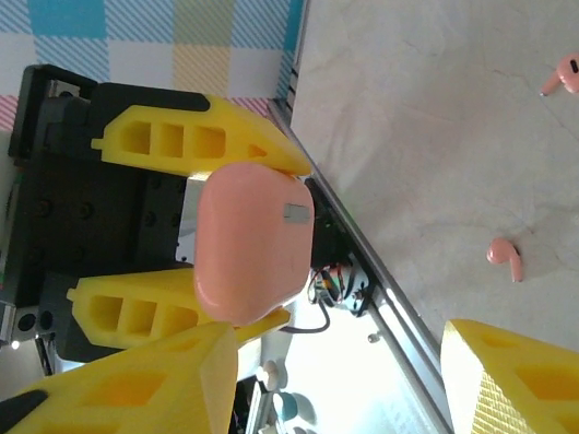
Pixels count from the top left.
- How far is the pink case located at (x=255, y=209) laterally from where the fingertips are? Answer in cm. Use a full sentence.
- Relative to the jaws, the side-to-side position of the pink case located at (x=255, y=209) is 2.2 cm left.
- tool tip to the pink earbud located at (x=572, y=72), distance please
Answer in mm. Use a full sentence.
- Right now, the pink earbud located at (x=572, y=72) is 219 mm from the gripper tips.
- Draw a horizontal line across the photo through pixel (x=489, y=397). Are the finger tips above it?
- Yes.
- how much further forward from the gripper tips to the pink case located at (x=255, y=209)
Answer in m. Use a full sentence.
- Along the gripper's pointing direction, the pink case located at (x=255, y=209) lies ahead of the fingertips by 0.030 m.
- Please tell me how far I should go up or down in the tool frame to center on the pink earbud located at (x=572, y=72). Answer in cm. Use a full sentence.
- The up/down move of the end effector in its own frame that lines it up with the pink earbud located at (x=572, y=72) is 2.2 cm up.
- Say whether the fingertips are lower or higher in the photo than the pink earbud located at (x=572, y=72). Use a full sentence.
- In the photo, the fingertips appear lower than the pink earbud located at (x=572, y=72).
